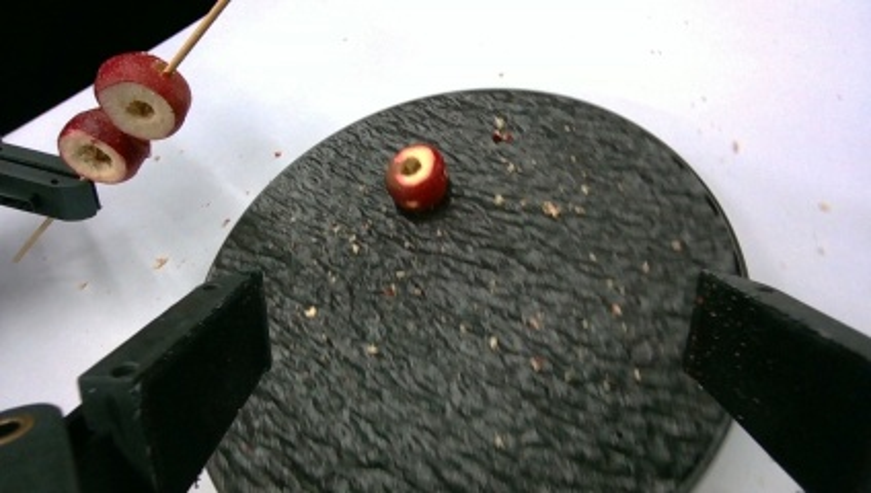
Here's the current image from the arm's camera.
What would the coordinates of the pale core be in the camera's reference frame (x right, y down, z forward), in m? (-0.008, -0.030, 0.196)
